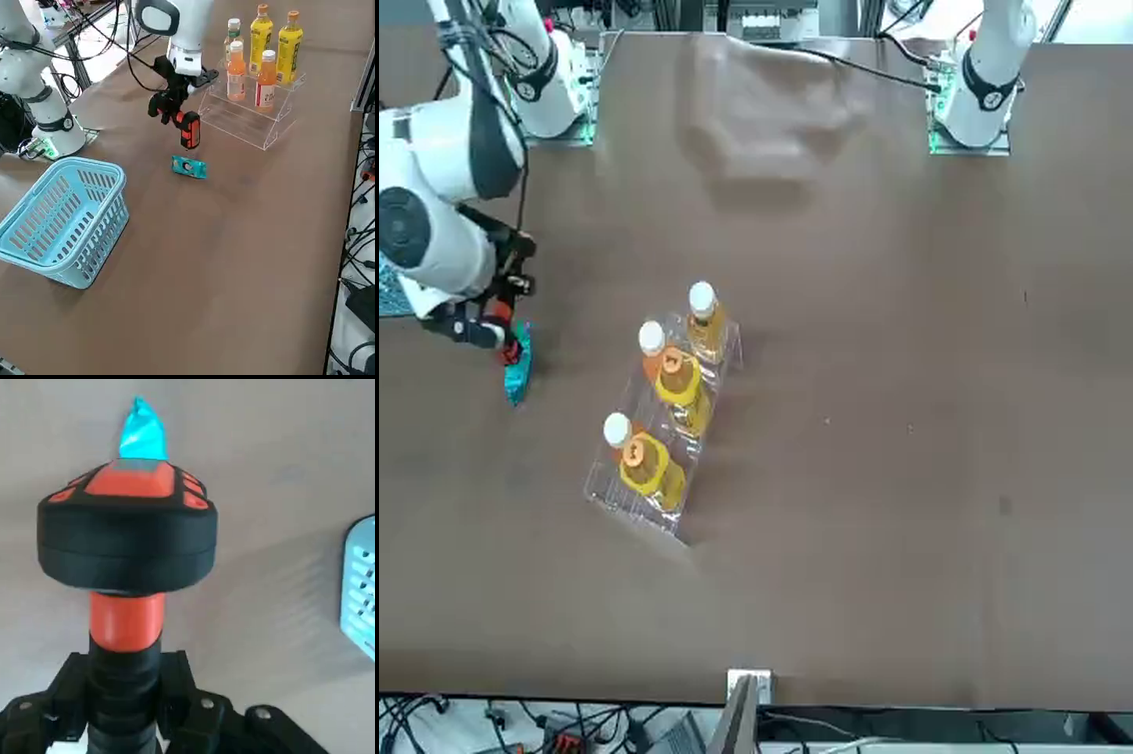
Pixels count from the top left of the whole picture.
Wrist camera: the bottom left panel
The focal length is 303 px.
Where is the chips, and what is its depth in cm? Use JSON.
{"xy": [142, 433], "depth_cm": 22.5}
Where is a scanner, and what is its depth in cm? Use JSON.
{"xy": [127, 535], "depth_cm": 7.6}
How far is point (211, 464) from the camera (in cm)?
29.1
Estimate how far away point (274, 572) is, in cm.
35.8
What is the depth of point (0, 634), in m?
0.318
